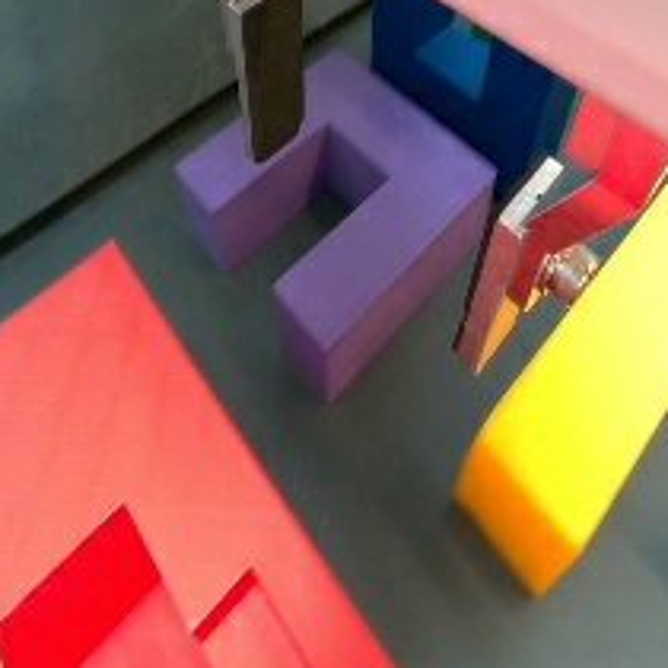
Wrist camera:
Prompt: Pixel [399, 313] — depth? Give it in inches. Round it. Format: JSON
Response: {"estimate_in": 8}

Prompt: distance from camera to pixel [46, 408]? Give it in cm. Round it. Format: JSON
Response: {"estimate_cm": 14}

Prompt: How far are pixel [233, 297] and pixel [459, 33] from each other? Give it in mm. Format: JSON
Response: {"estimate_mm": 150}

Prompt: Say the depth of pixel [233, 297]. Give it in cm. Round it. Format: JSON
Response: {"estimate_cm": 22}

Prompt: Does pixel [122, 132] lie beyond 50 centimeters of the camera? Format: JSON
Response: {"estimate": false}

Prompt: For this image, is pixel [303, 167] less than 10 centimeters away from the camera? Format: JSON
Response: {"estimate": false}

